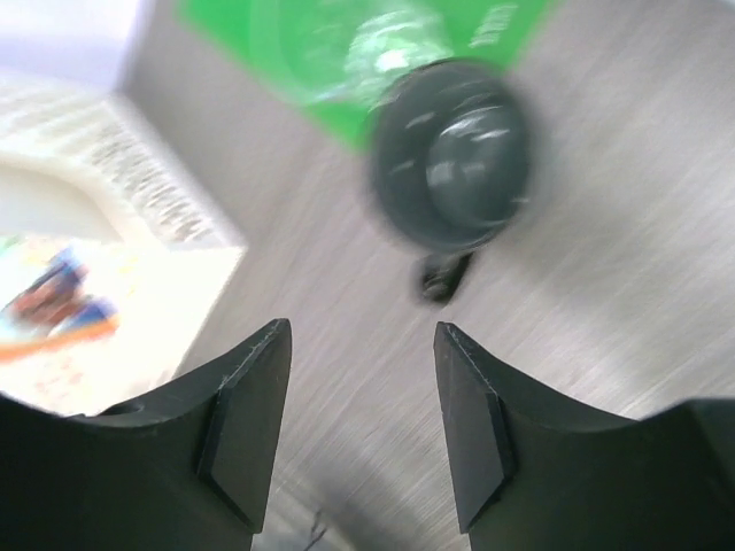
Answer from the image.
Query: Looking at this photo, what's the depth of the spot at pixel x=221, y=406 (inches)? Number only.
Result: 3
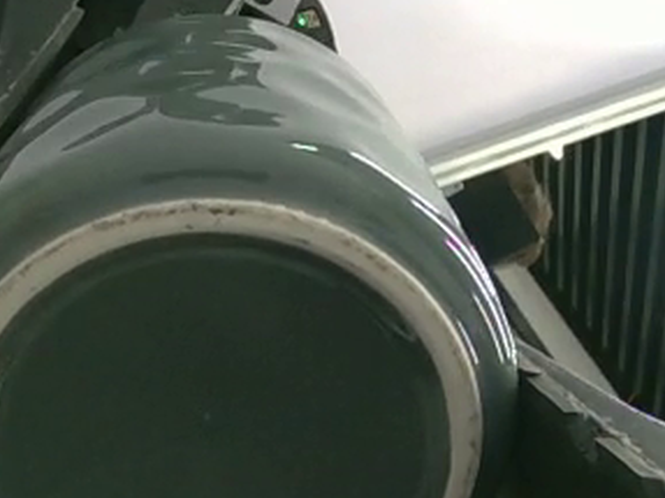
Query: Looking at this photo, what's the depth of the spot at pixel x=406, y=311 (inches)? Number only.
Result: 4
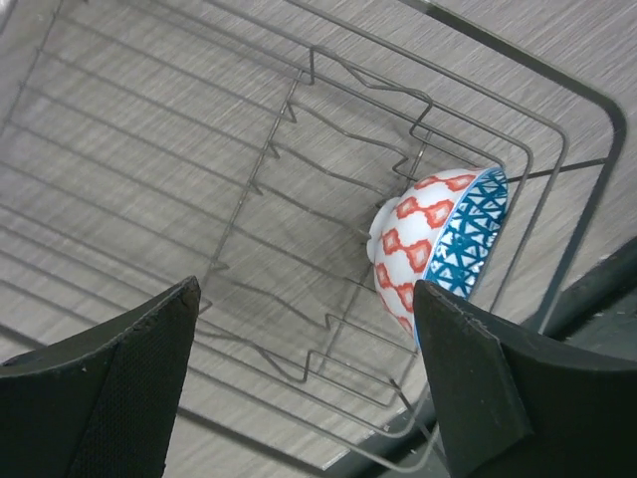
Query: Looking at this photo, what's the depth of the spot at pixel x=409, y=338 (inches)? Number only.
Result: 12
